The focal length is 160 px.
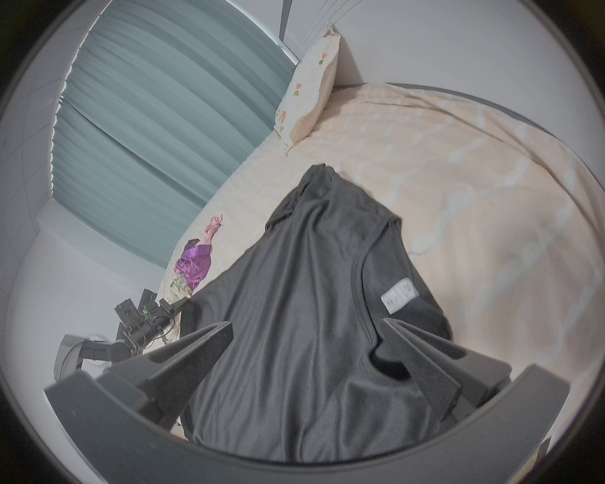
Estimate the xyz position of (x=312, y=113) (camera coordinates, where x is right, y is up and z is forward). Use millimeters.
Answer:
(32, 395, 424)

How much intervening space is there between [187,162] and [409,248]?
1.826 m

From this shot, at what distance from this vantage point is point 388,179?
0.657ft

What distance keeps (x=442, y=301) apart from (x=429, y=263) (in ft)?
0.121

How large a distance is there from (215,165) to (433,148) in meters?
1.686

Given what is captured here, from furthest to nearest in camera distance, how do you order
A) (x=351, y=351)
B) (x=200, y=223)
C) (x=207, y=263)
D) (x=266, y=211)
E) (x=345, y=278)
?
(x=200, y=223) → (x=207, y=263) → (x=266, y=211) → (x=345, y=278) → (x=351, y=351)

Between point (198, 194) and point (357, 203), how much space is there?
185.5cm

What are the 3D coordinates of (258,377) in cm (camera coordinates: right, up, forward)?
(-5.8, -18.2, 17.6)

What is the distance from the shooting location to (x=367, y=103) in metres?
0.357

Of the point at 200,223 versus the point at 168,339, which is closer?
the point at 168,339

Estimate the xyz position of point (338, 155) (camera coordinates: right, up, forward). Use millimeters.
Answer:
(76, 180, 313)

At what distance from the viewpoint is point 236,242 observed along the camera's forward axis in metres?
0.434

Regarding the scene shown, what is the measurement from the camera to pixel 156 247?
1.958 metres

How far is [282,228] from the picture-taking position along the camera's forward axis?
0.977 feet

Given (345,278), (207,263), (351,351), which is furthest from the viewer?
(207,263)

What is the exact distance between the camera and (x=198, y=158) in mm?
1277

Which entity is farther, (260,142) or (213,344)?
(260,142)

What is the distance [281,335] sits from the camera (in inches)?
7.66

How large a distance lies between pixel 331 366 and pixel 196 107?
1729 millimetres

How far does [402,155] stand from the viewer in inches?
8.03

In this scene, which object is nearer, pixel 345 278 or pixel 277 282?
pixel 345 278

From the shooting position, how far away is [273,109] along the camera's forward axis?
1135 mm

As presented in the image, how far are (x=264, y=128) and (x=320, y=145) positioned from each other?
1185 mm
